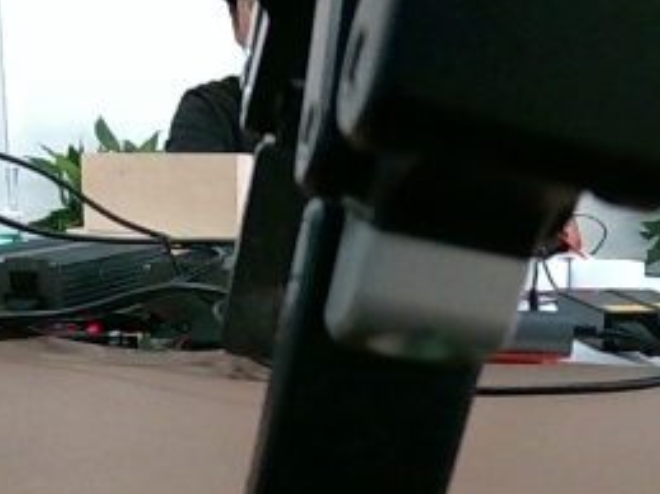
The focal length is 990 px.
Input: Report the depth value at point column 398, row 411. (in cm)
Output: I'd say 13.0 cm.
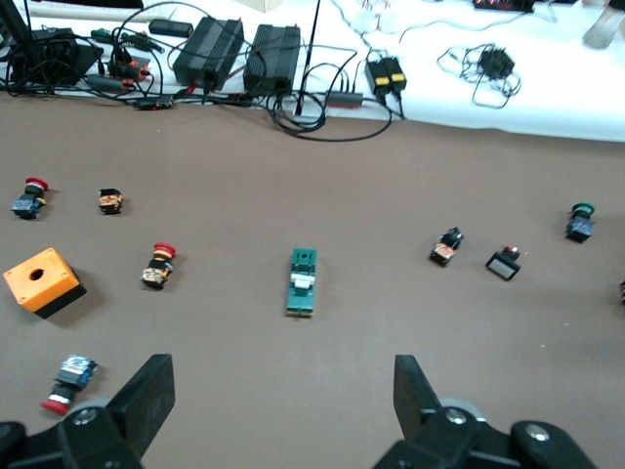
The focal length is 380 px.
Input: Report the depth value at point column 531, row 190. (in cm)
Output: I'd say 82.3 cm.
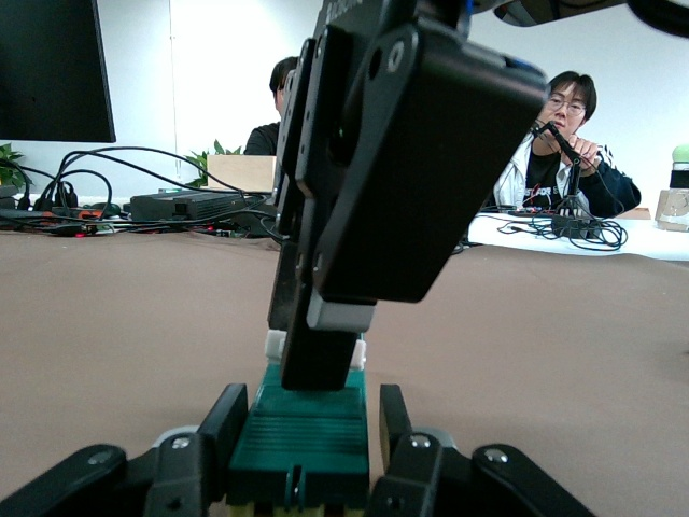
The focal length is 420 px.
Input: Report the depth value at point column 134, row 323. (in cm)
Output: I'd say 30.6 cm.
